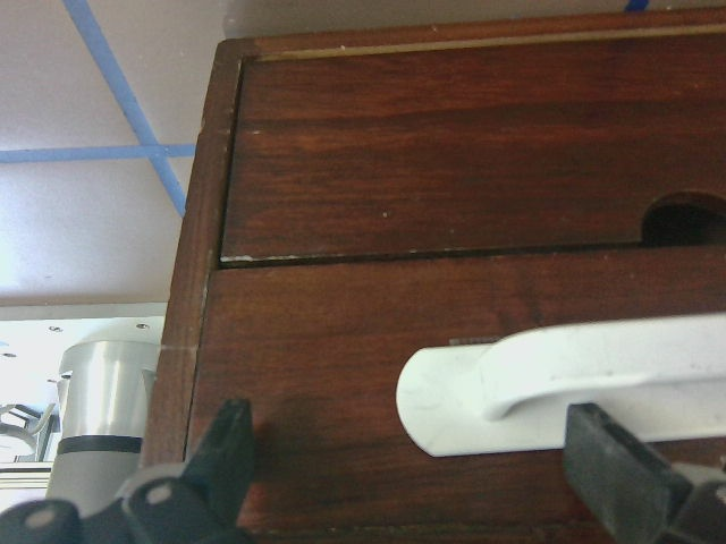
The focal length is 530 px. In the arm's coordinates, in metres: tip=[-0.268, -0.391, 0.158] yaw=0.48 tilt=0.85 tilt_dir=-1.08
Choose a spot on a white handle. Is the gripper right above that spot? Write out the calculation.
White handle: pixel (545, 380)
Where the gripper would land: (393, 43)
Gap right in the picture ≈ 0.031 m
Gap up in the picture ≈ 0.032 m, ignoring height (the point only appears below the landing spot because of the viewpoint)
Picture right, in the arm's axes = (cos(yaw), sin(yaw)) = (cos(0.48), sin(0.48)) = (0.887, 0.462)
Picture up, in the arm's axes = (-sin(yaw), cos(yaw)) = (-0.462, 0.887)
Move = gap right * picture right + gap up * picture up = 0.031 * (0.887, 0.462) + 0.032 * (-0.462, 0.887) = (0.013, 0.043) m
New position = tip + move = (-0.268, -0.391) + (0.013, 0.043) = (-0.255, -0.348) m
Distance to move = sqrt(0.013^2 + 0.043^2) = 0.045 m
Lined up (within 0.02 m)? 0.045 >= 0.02, so no
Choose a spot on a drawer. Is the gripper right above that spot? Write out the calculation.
Drawer: pixel (318, 374)
Where the gripper would land: (393, 43)
Gap right in the picture ≈ -0.027 m
Gap up in the picture ≈ 0.007 m, ignoring height (the point only appears below the landing spot because of the viewpoint)
Picture right, in the arm's axes = (cos(yaw), sin(yaw)) = (cos(0.48), sin(0.48)) = (0.887, 0.462)
Picture up, in the arm's axes = (-sin(yaw), cos(yaw)) = (-0.462, 0.887)
Move = gap right * picture right + gap up * picture up = -0.027 * (0.887, 0.462) + 0.007 * (-0.462, 0.887) = (-0.027, -0.006) m
New position = tip + move = (-0.268, -0.391) + (-0.027, -0.006) = (-0.295, -0.397) m
Distance to move = sqrt((-0.027)^2 + (-0.006)^2) = 0.028 m
Lined up (within 0.02 m)? 0.028 >= 0.02, so no
